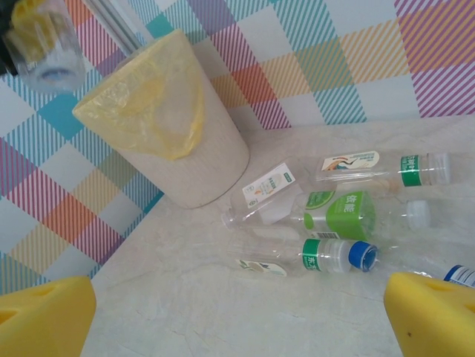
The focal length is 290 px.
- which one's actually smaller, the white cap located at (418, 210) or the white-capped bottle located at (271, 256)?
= white cap
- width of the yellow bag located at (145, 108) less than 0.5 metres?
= Yes
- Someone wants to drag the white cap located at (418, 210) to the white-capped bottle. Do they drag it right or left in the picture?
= left
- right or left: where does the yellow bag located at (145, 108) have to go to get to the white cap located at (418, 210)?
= right
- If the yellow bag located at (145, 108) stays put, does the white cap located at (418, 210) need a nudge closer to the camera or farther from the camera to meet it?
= farther
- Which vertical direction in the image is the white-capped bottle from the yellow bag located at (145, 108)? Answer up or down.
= down
